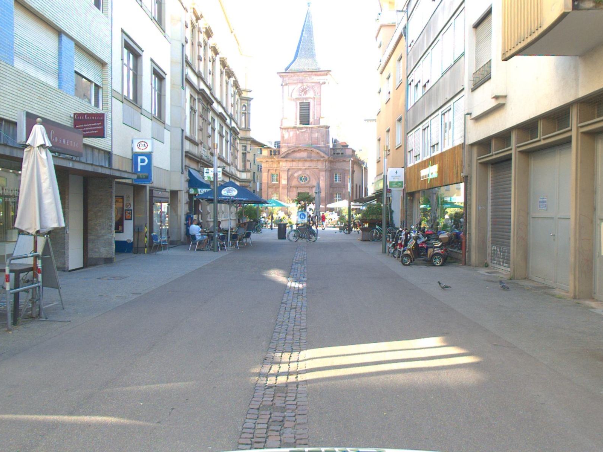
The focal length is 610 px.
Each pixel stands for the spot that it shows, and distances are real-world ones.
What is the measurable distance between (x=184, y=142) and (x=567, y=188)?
1976cm

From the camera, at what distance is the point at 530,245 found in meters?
15.3

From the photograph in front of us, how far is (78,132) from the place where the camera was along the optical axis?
46.3 feet

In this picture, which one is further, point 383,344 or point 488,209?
point 488,209

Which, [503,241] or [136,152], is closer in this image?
[503,241]

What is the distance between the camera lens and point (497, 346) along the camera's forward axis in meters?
7.46

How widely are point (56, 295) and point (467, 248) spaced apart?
12818 mm

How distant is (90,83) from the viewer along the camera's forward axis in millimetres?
18024

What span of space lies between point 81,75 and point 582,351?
1463 centimetres

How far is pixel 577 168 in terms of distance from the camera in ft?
38.9

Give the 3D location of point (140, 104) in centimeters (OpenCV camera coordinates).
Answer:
(-605, -435, 2287)

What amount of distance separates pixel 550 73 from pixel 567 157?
179cm

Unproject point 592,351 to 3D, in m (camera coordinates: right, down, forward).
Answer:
(3.42, 1.41, 7.14)

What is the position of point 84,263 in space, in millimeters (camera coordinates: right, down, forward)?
(-6732, 1123, 18979)

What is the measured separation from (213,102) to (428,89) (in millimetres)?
16502

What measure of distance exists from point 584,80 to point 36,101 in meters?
11.5

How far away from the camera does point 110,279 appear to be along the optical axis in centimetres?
1440

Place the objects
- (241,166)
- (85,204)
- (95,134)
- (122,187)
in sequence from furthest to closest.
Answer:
(241,166)
(122,187)
(85,204)
(95,134)

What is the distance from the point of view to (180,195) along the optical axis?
1182 inches

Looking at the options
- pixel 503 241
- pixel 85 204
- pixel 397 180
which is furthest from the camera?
pixel 397 180

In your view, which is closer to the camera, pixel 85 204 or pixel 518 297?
pixel 518 297

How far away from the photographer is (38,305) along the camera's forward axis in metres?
10.3

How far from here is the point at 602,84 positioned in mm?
10596
